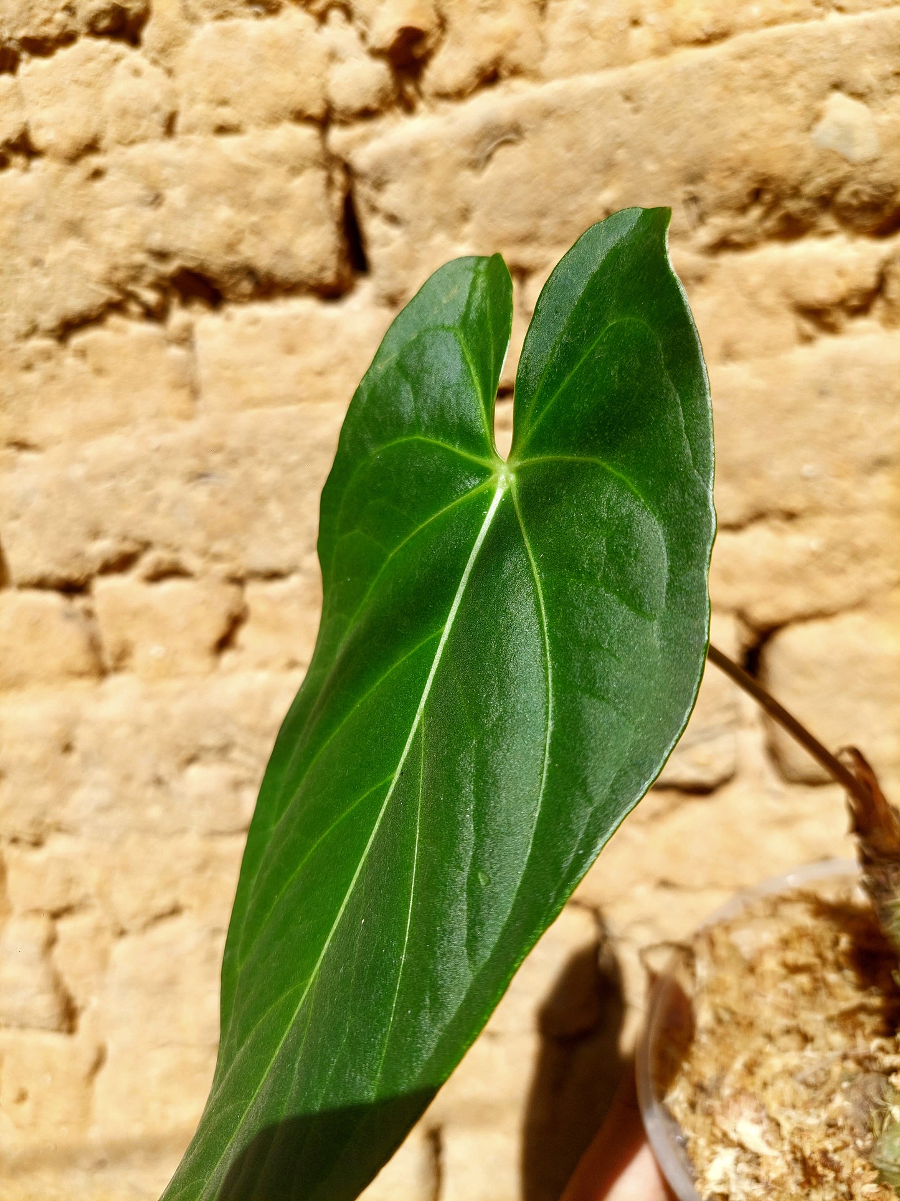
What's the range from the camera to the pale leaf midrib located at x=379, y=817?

The picture puts the pale leaf midrib located at x=379, y=817 at a depth of 8.6 inches.

